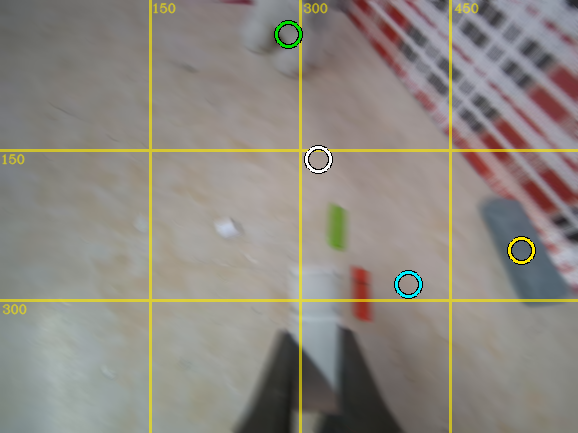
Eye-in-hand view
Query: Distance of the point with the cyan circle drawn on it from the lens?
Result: ~30.8cm
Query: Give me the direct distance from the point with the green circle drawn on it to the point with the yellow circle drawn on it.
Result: ~49.2cm
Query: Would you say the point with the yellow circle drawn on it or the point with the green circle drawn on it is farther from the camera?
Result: the point with the green circle drawn on it
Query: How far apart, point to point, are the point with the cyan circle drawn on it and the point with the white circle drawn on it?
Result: ~21.1cm
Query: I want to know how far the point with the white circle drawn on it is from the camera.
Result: ~37.3cm
